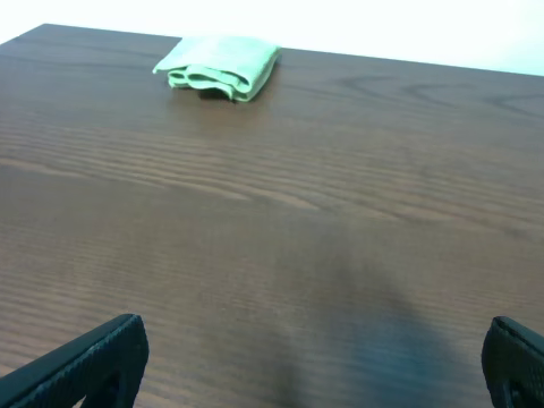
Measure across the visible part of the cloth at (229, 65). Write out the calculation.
Real size ≈ 13.1 cm
Edges: (168, 52), (269, 75)
Size in the image = √((269 − 168)² + (75 − 52)²) = 104 px
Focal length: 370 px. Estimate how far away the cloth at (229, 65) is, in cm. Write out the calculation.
Depth = focal length × real size / size in the image = 370 × 13.1 / 104 = 46.6 cm
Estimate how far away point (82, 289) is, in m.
0.26
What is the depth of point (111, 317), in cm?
24.3
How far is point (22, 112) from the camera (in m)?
0.41
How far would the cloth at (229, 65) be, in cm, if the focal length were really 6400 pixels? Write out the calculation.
Depth = focal length × real size / size in the image = 6400 × 13.1 / 104 = 806.2 cm
